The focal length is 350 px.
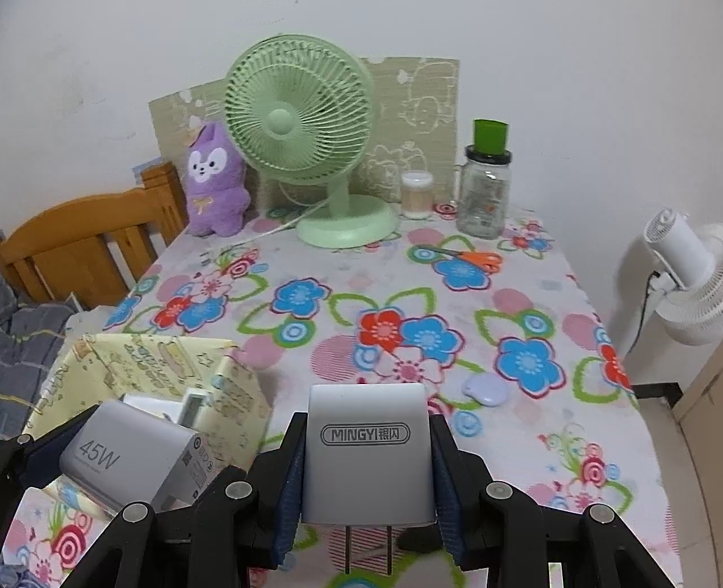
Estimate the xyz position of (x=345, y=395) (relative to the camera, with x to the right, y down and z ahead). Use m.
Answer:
(-0.005, 0.032, 0.107)

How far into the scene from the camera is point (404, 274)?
470 millimetres

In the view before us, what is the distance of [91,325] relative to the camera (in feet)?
1.802

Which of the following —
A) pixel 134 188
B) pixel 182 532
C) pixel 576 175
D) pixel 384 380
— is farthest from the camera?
pixel 134 188

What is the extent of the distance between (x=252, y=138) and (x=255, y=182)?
0.830 feet

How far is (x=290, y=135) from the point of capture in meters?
0.395

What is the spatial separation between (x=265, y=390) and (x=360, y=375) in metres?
0.097

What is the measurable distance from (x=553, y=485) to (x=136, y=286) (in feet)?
2.115

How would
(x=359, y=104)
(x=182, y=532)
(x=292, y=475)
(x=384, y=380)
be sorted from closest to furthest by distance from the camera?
1. (x=182, y=532)
2. (x=292, y=475)
3. (x=384, y=380)
4. (x=359, y=104)

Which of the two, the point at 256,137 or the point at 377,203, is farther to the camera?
the point at 377,203

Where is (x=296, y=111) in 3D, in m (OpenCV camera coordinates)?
(-0.076, -0.219, 0.371)

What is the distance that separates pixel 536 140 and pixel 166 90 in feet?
2.342

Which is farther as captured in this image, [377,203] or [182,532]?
[377,203]

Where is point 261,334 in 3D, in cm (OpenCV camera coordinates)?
(-11.7, 4.6, 39.7)

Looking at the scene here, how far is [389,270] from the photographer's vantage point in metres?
0.478

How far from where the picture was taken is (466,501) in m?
0.068

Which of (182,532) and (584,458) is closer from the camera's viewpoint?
(182,532)

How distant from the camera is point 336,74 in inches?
13.60

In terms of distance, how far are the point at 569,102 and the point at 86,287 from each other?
4.189ft

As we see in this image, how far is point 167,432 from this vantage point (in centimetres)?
11.1

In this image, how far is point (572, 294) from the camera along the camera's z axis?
1.376 ft

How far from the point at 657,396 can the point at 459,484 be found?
1.523 metres

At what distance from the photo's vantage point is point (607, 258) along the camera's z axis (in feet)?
2.212
